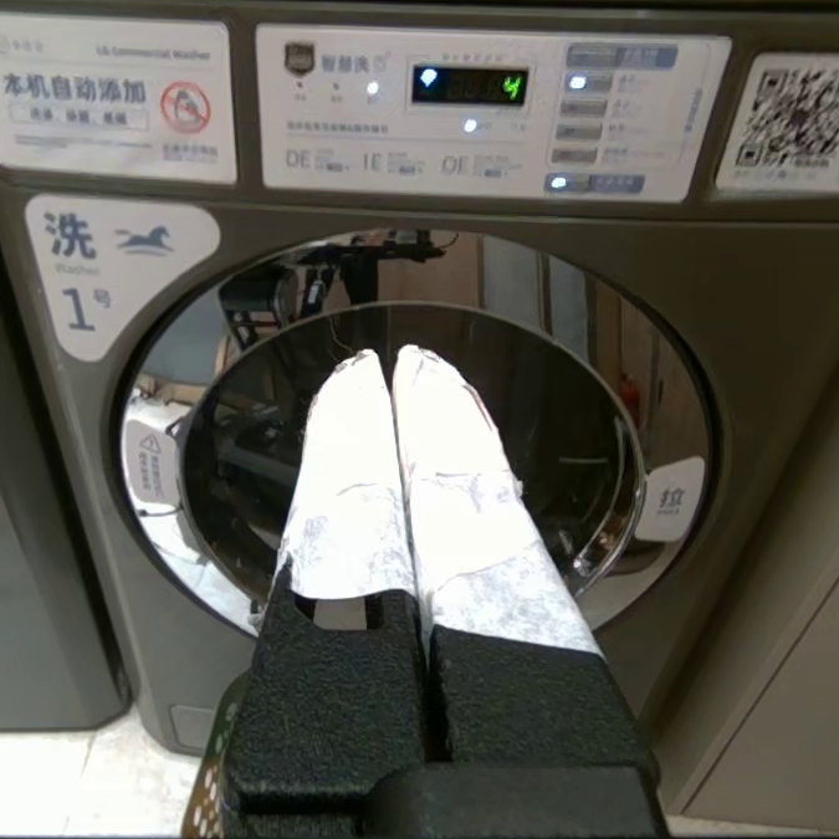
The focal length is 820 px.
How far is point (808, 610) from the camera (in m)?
0.796
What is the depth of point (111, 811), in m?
1.093
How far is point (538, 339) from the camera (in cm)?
63.1
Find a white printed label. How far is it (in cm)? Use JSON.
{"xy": [824, 103], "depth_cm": 49.3}
